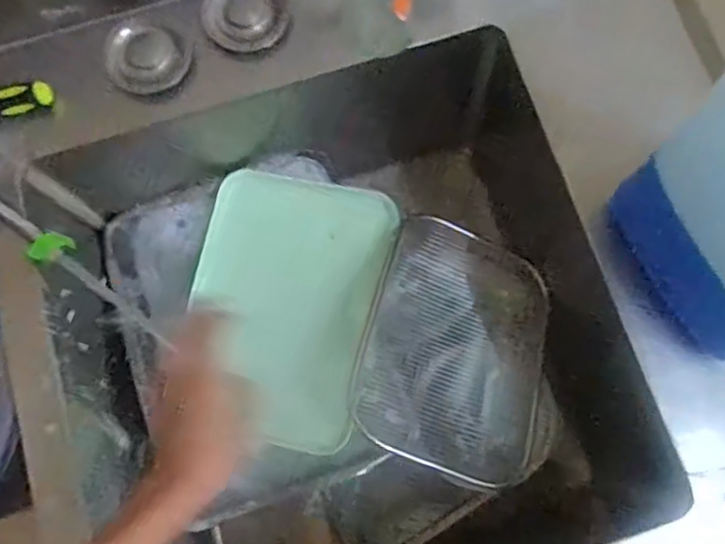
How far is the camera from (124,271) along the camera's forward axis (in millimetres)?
827

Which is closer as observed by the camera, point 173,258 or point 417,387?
point 417,387

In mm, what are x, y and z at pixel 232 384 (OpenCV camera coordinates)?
(-107, 93, 558)

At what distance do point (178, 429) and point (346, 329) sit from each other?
0.30 metres

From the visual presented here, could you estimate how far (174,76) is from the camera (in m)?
0.67

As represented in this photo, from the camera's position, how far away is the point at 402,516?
32.08 inches

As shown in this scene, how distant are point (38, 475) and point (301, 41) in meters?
0.47

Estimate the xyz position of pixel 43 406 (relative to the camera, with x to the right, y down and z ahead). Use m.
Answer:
(-0.286, 0.121, 0.618)

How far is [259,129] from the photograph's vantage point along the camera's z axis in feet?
2.73

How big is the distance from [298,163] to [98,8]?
0.898ft

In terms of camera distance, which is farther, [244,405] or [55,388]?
[55,388]

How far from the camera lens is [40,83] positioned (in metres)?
0.66

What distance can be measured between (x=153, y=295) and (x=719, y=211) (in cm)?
64.6

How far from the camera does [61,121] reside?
0.70 meters

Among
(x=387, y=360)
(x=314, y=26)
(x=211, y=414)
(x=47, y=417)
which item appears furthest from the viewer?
(x=387, y=360)

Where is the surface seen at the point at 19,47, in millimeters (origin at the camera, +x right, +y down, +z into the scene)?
(-334, -220, 672)

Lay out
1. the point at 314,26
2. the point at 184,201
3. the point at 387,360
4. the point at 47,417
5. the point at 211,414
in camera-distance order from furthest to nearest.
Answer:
the point at 184,201, the point at 387,360, the point at 314,26, the point at 47,417, the point at 211,414

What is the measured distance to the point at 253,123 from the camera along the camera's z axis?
2.715 feet

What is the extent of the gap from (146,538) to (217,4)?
0.50 metres

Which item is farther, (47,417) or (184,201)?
(184,201)

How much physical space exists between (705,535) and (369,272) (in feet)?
1.40

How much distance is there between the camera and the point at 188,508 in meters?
0.51

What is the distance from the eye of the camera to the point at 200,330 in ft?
1.83
